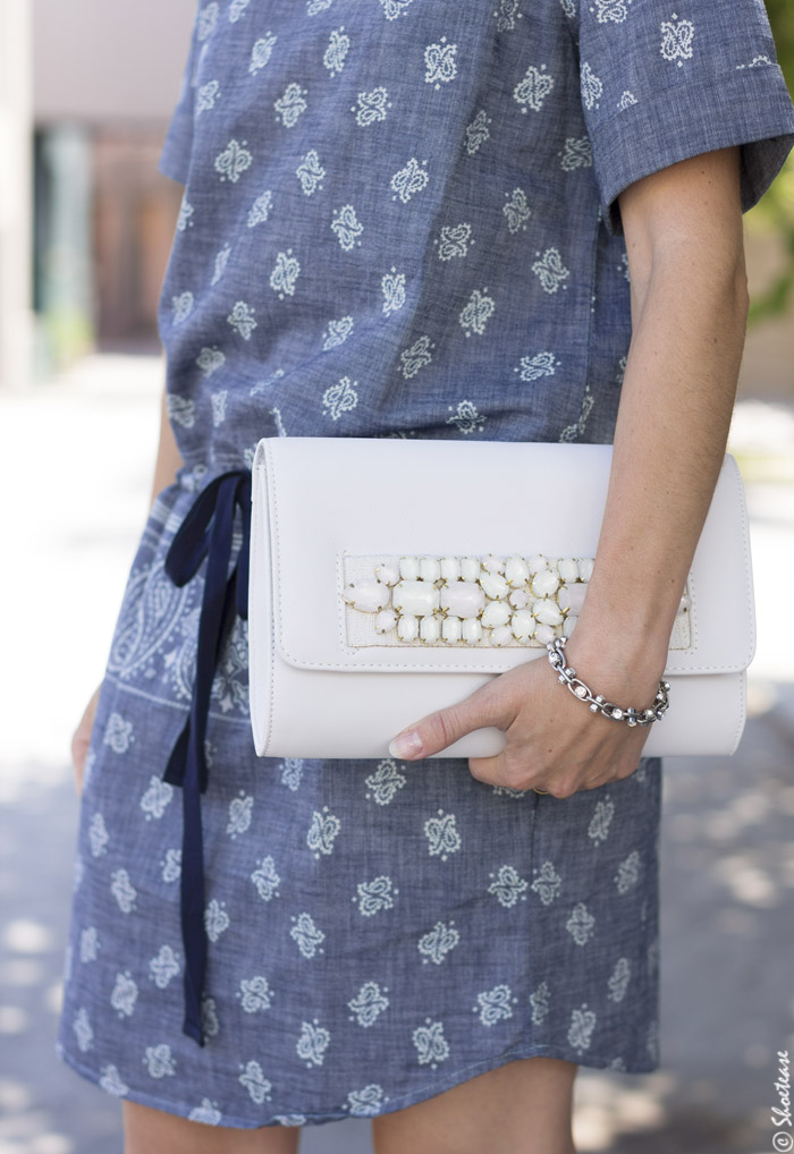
Seen from the camera, the white leather clutch lies at a depth of 42.8 inches.
Seen from the camera, the silver chain bracelet lies at a depth of 41.1 inches.
Seen from the camera, the navy ribbon tie lies at a depth of 46.5 inches.
Seen from the camera, the spot at column 462, row 96 lies at a depth of 44.0 inches.
Seen from the camera, the spot at column 658, row 357 lies at a depth of 41.1 inches.
Seen from the camera, the spot at column 301, row 287 lies at a depth of 45.8 inches.
The spot at column 457, row 67 sits 44.0 inches from the camera.
Measured in 3D, the distance from the silver chain bracelet located at column 598, row 698 to the navy ribbon tie located at column 191, row 736 is 10.4 inches.
